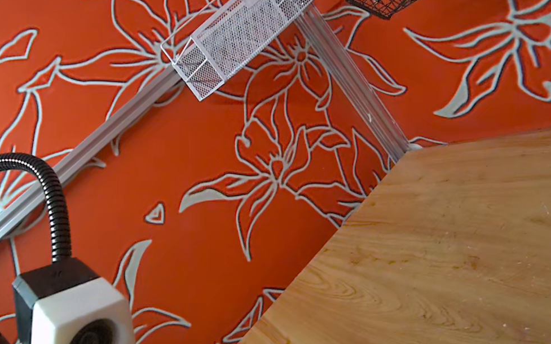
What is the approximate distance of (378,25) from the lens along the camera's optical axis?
0.749 metres

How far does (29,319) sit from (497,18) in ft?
2.218

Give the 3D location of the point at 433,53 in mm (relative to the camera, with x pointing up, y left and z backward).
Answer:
(185, -253, -714)

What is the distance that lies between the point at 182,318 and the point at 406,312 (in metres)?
0.382

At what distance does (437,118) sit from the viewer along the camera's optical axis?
0.793 meters

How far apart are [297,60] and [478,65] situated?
1.025ft

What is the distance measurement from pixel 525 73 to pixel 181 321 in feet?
2.150

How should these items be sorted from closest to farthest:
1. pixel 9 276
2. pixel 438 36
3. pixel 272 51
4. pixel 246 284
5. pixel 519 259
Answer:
pixel 519 259, pixel 9 276, pixel 438 36, pixel 246 284, pixel 272 51

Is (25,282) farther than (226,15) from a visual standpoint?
No

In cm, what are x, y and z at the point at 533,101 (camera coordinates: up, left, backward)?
(9.6, -36.6, -65.8)

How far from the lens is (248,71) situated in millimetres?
774

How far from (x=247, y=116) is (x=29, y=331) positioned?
66.1cm

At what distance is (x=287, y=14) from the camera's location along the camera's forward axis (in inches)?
27.07

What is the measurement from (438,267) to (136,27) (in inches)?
23.86

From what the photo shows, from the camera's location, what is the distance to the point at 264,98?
786mm

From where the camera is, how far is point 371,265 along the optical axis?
2.050ft

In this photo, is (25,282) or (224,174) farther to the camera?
(224,174)

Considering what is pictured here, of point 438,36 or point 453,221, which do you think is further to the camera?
point 438,36

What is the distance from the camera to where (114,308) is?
0.427 ft

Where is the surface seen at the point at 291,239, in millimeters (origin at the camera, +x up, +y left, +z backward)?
(-129, -23, -793)

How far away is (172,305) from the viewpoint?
0.672 m

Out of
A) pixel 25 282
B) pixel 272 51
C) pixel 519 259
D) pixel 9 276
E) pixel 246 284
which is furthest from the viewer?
pixel 272 51

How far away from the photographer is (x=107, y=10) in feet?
2.146
